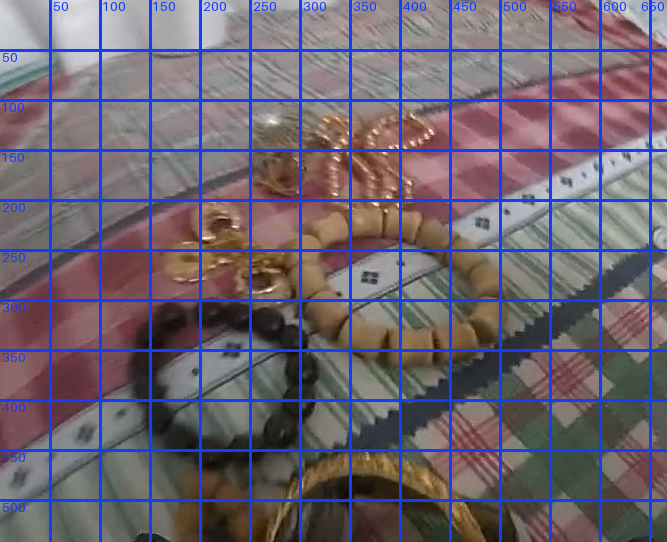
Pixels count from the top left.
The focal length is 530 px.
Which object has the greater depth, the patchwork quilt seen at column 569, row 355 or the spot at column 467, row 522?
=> patchwork quilt seen at column 569, row 355
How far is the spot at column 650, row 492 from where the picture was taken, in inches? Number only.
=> 6.1
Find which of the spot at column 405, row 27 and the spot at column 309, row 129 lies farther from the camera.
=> spot at column 405, row 27
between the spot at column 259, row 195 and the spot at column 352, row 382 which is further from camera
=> spot at column 259, row 195
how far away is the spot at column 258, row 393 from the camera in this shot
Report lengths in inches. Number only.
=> 7.5
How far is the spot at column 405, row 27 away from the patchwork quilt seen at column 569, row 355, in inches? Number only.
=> 13.9
